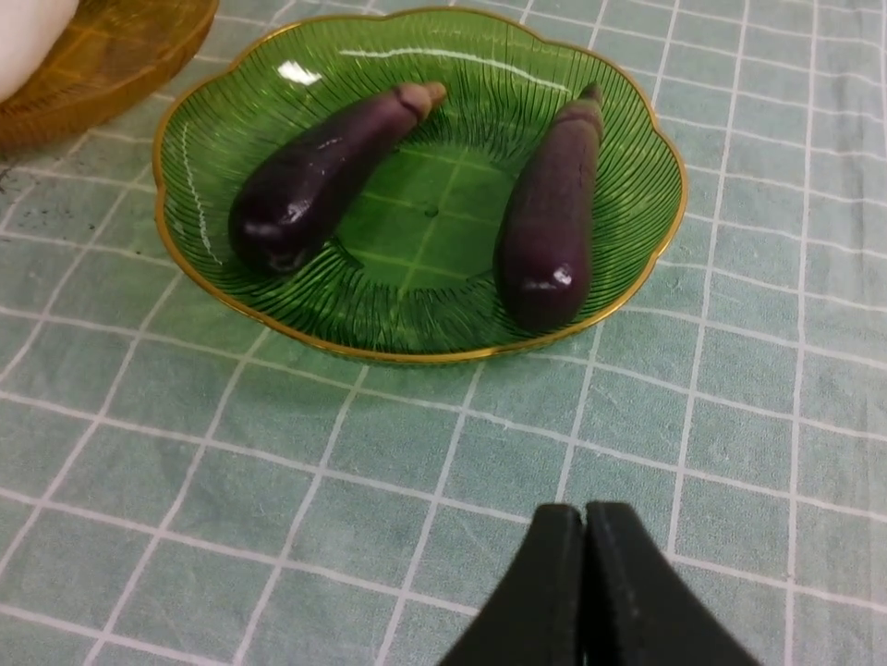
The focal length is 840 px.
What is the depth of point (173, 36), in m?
0.492
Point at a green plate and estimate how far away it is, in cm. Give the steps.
Pixel: (393, 297)
Opposite edges: (157, 206), (683, 167)
Apparent size = sqrt((683 - 157)^2 + (206 - 167)^2) = 527 px
Physical size ≈ 24.7 cm
Distance = focal length * physical size / apparent size = 840 * 24.7 / 527 = 39.4 cm
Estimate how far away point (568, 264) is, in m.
0.363
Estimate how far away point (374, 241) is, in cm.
41.5
